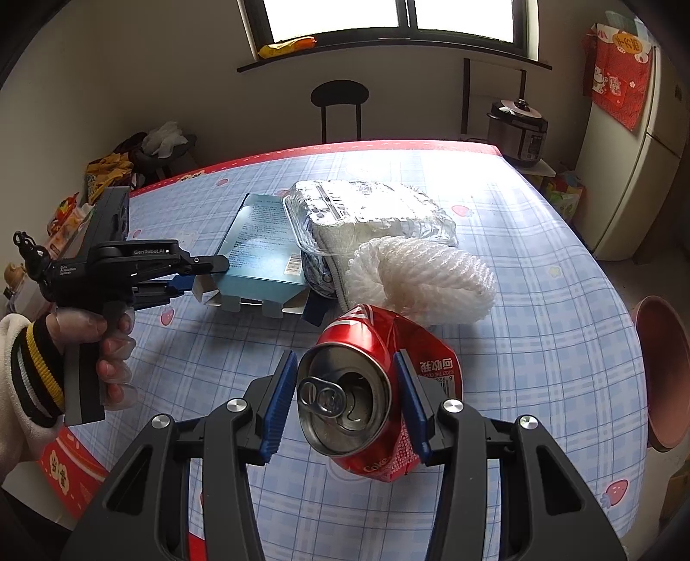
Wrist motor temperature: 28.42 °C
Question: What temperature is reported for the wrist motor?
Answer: The wrist motor temperature is 28.42 °C.

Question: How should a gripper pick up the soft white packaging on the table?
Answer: Gently, with a light squeeze

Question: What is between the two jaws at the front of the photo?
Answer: A crushed red drink can

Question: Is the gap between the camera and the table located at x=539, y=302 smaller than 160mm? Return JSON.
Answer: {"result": false}

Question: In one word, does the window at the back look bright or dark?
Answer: Bright

